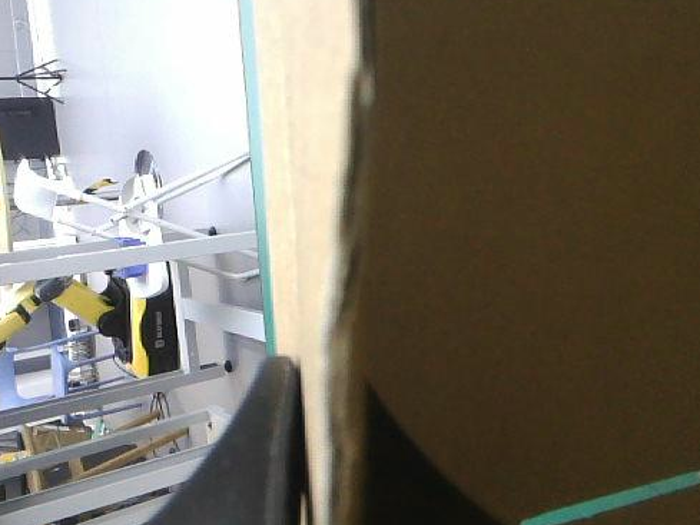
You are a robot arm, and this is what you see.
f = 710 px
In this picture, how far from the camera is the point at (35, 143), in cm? The camera sees the point at (35, 143) at a depth of 427.4 centimeters.
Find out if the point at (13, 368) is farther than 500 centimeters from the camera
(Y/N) N
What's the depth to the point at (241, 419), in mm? Along the camera's viewing axis, the point at (241, 419) is 94 millimeters out.
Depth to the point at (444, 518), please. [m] The point at (444, 518) is at a depth of 0.073 meters.
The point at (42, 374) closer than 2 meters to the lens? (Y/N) N
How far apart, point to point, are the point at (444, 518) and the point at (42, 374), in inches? The point at (42, 374) lies at a distance from the point at (444, 518) of about 152.4 inches.
